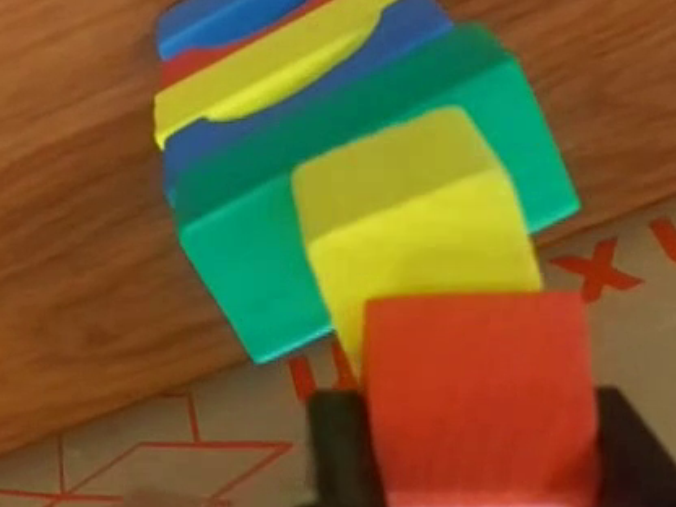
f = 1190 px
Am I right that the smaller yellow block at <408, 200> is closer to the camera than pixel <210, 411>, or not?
yes
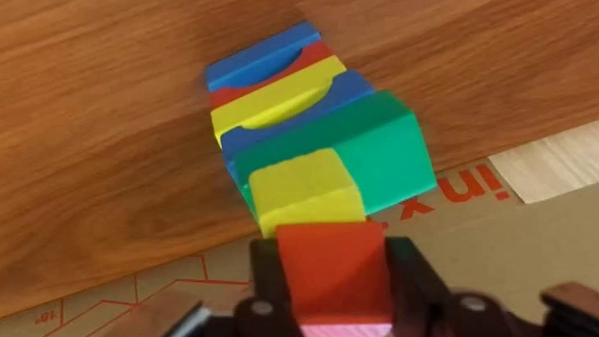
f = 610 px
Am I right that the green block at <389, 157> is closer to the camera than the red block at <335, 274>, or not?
no
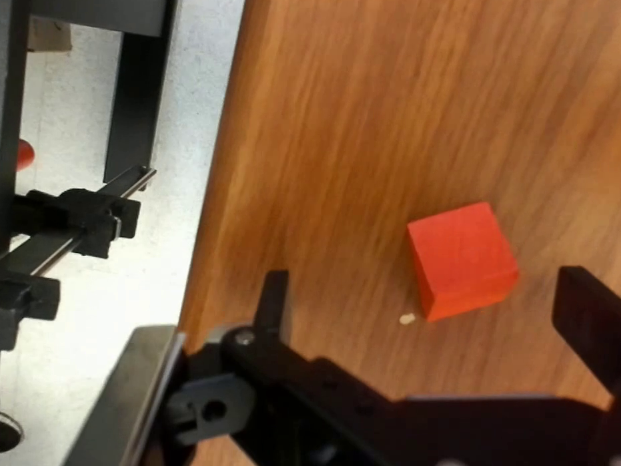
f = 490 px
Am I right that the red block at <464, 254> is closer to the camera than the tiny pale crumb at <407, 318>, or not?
yes
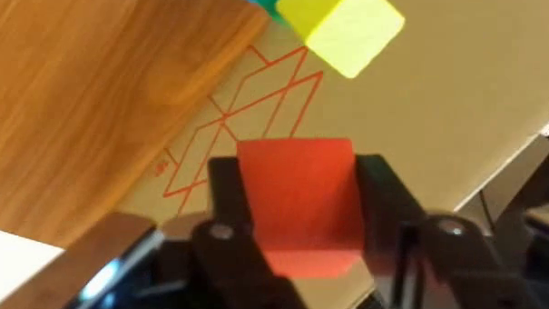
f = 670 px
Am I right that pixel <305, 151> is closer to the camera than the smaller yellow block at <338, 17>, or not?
yes
